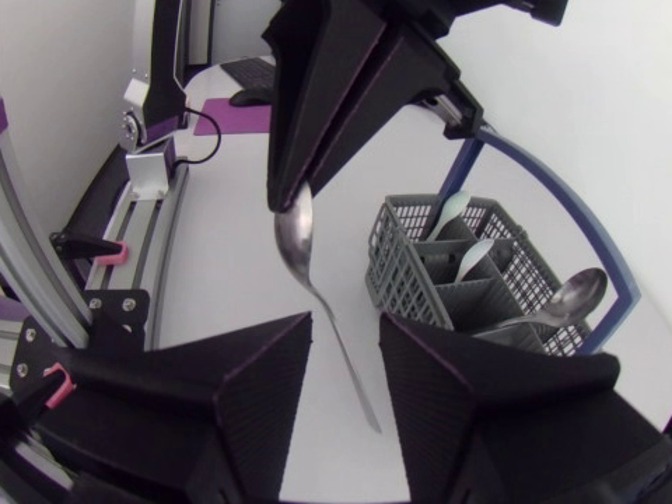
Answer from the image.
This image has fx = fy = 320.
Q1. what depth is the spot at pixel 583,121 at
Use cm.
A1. 59 cm

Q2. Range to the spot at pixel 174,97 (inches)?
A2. 13 in

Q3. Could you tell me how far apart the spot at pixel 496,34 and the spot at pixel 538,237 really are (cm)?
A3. 80 cm

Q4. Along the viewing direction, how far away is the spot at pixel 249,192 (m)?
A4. 0.48 m

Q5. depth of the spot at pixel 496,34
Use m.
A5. 0.81 m

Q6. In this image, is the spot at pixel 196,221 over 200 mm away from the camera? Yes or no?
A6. yes

